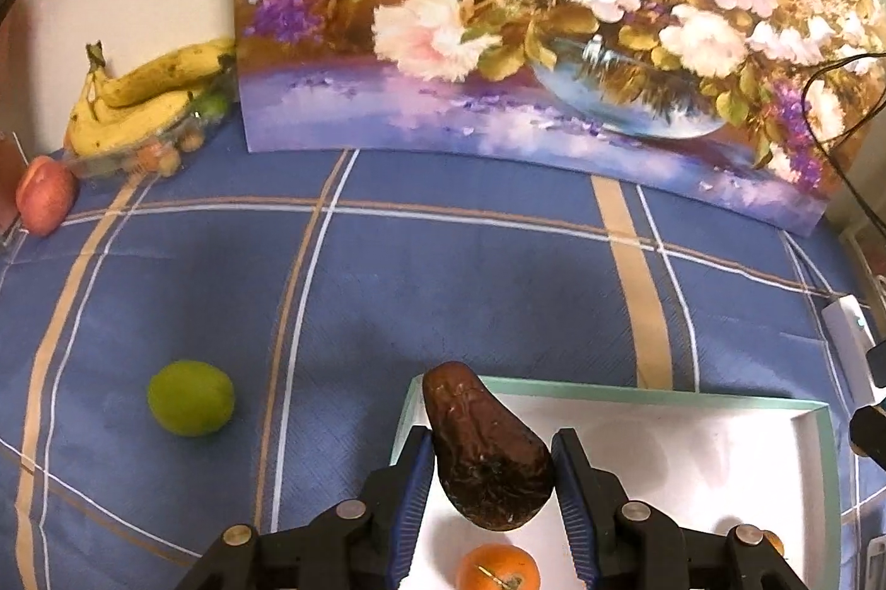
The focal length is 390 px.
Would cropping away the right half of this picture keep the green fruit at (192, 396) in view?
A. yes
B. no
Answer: A.
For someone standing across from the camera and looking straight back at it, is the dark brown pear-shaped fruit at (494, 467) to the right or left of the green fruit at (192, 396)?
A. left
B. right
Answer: A.
